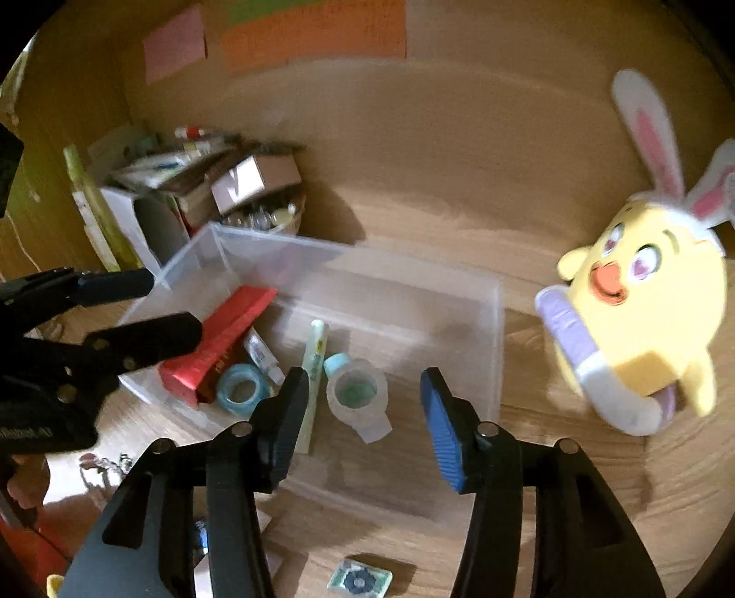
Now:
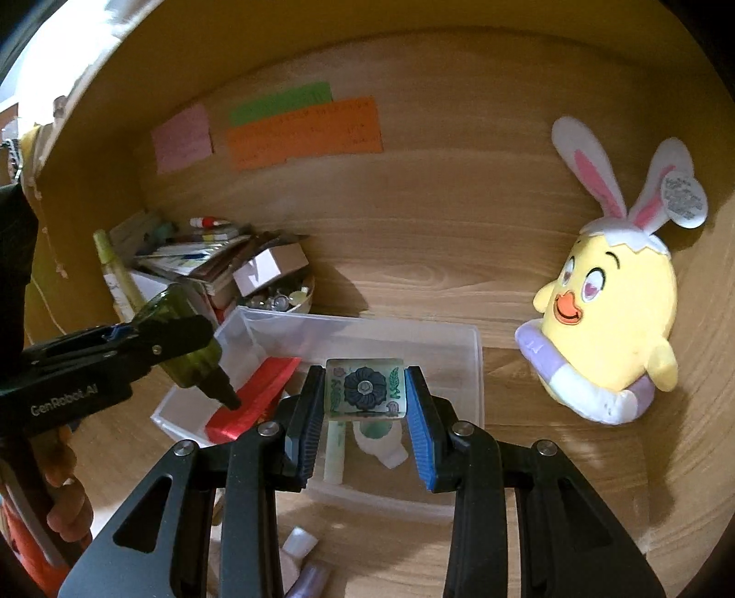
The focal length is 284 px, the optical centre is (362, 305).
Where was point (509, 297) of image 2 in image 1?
[531, 253]
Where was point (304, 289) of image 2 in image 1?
[291, 208]
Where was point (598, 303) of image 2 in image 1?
[647, 286]
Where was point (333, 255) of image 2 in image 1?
[331, 173]
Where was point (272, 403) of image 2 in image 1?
[237, 341]
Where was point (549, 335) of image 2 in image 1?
[580, 310]
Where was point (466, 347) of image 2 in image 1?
[480, 303]
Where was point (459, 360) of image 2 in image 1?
[470, 317]
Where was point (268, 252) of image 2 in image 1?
[252, 162]
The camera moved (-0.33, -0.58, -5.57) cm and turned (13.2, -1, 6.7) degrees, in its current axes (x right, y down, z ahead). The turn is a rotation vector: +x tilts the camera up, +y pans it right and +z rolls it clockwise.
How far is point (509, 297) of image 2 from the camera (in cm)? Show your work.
Same point in image 1: (531, 253)
Lens distortion: too large to triangulate
Depth by eye ~ 32.1 cm
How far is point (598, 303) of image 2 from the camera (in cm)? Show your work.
Same point in image 1: (647, 286)
Lens distortion: too large to triangulate
Depth by eye ~ 16.3 cm
